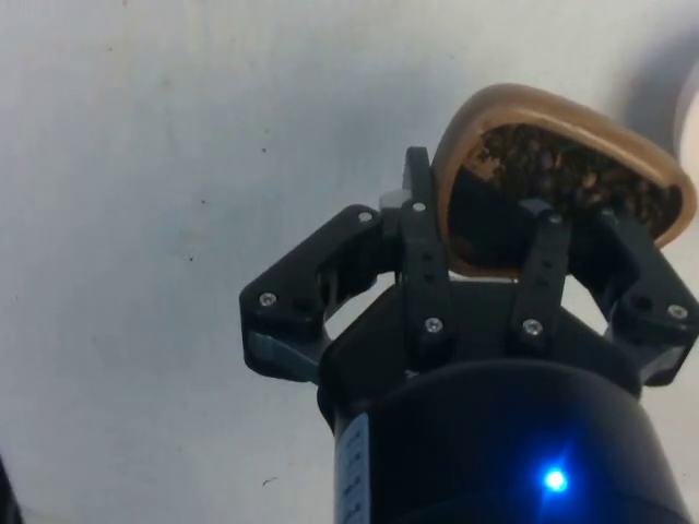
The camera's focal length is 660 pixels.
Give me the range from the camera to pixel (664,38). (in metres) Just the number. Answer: 0.352
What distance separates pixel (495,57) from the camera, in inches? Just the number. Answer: 14.2
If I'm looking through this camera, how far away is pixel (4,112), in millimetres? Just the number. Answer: 390
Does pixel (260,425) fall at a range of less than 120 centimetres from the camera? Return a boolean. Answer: true
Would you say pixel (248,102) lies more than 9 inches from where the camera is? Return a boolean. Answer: true
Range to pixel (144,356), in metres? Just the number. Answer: 0.489
